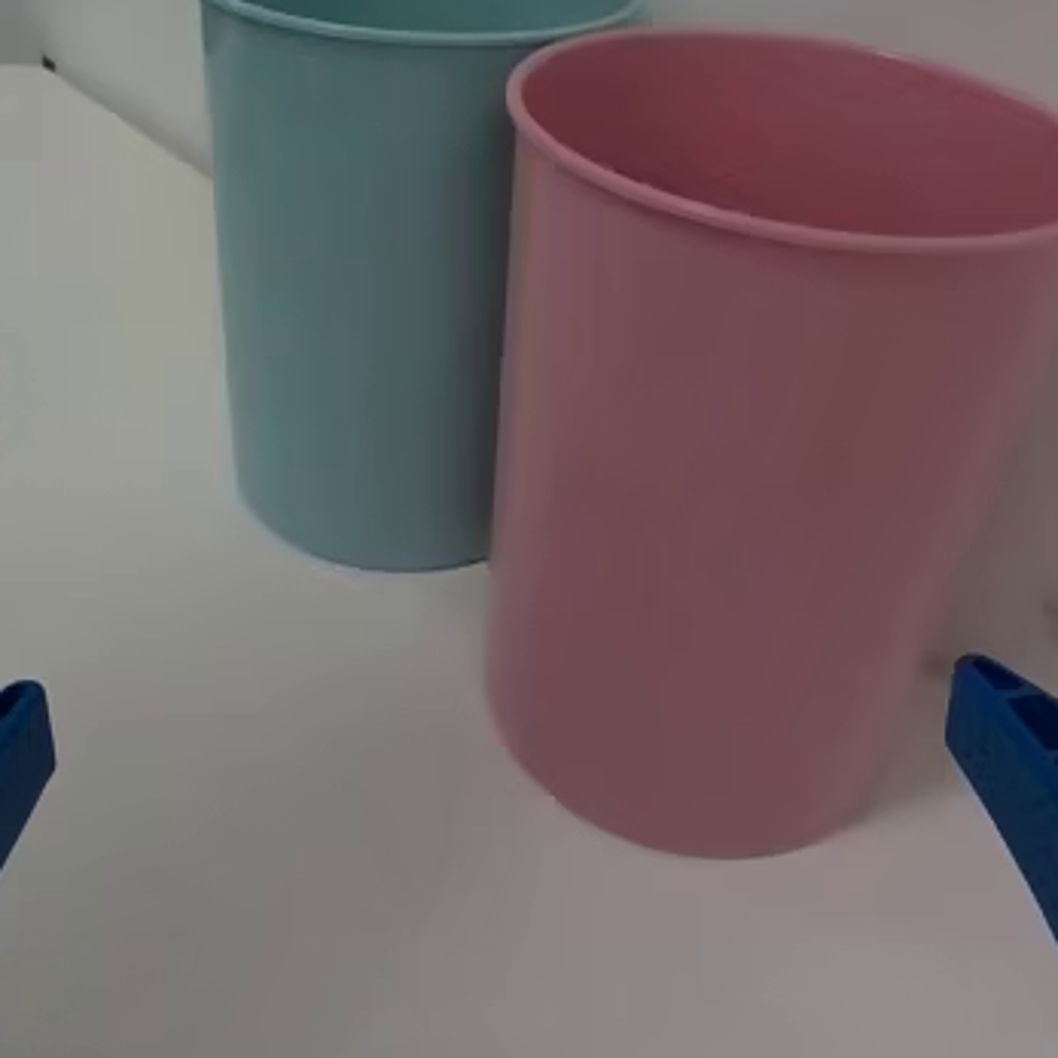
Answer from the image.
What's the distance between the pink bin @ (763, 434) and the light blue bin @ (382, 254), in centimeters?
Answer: 16.2 centimeters.
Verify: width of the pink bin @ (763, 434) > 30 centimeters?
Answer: No.
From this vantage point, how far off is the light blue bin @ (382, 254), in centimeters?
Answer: 41.0 centimeters.
